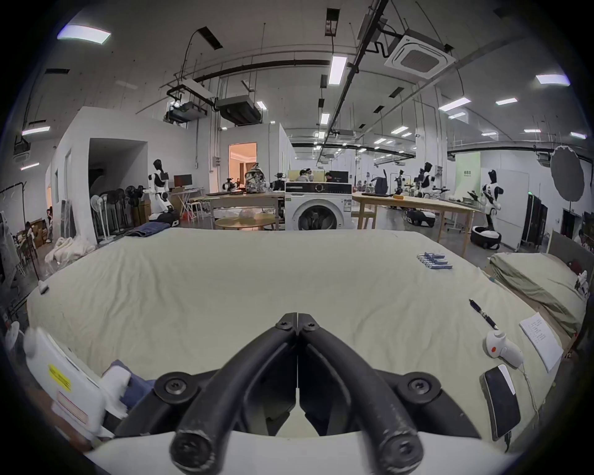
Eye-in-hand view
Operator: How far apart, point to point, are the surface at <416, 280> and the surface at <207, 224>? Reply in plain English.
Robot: Straight line: 4.11 metres.
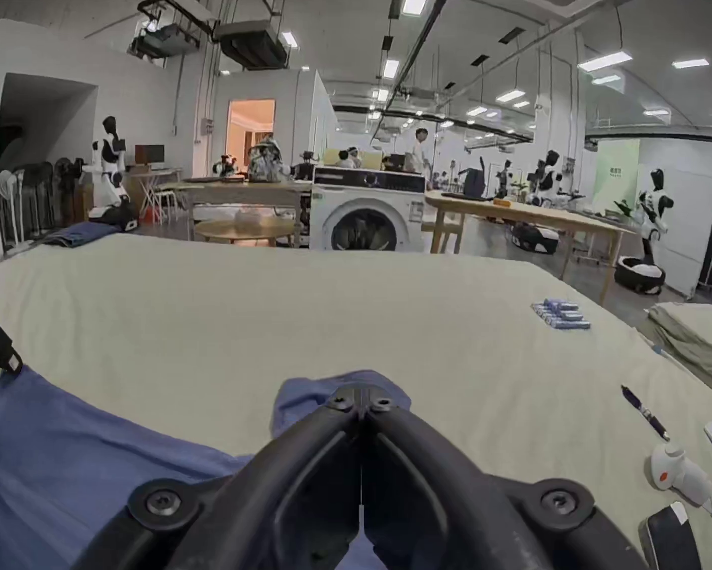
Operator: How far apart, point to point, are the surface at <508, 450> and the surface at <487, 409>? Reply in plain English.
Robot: Straight line: 0.07 metres.
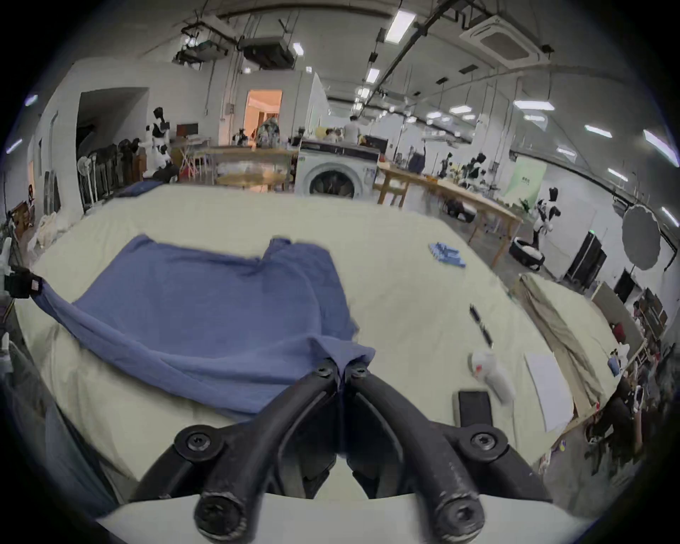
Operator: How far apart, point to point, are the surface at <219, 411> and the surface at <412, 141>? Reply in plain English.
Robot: Straight line: 8.75 metres.
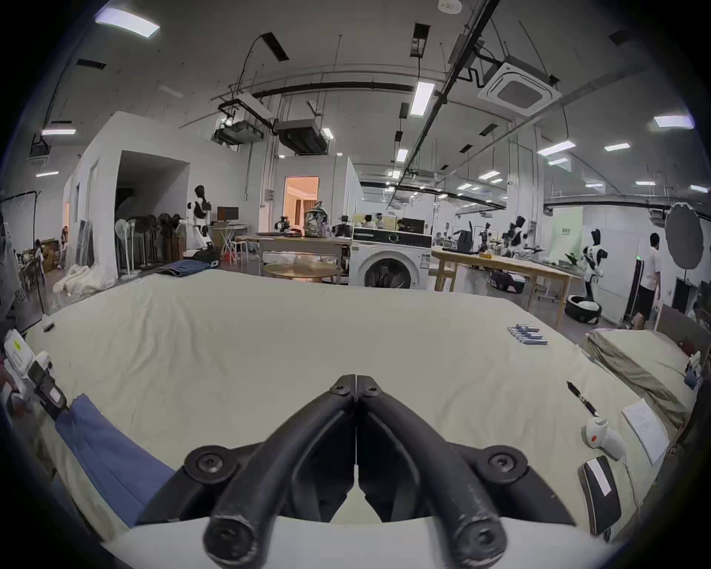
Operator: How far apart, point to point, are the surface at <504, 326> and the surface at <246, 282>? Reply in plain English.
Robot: Straight line: 1.12 metres.
